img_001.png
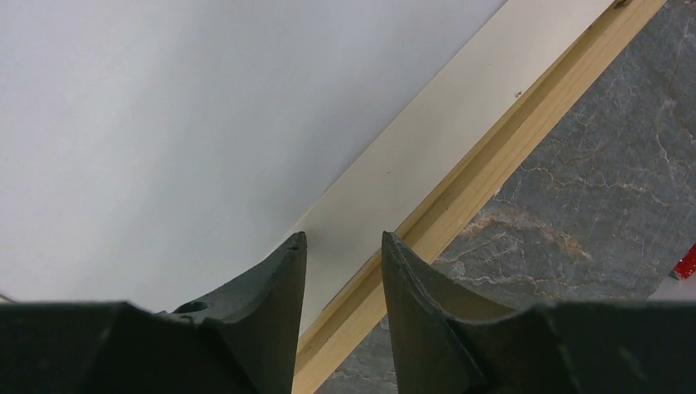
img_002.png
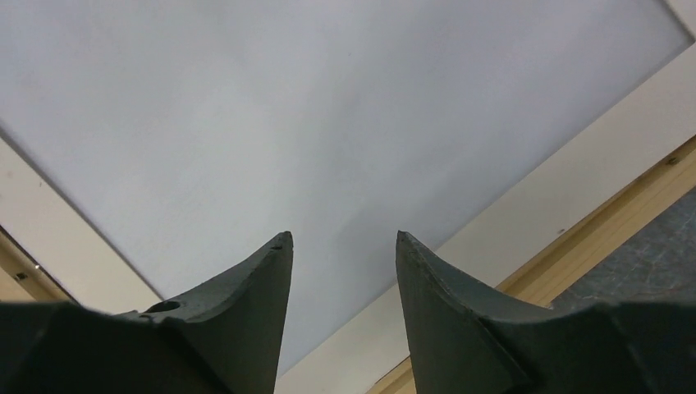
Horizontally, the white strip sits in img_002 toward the left.
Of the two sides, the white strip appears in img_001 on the right.
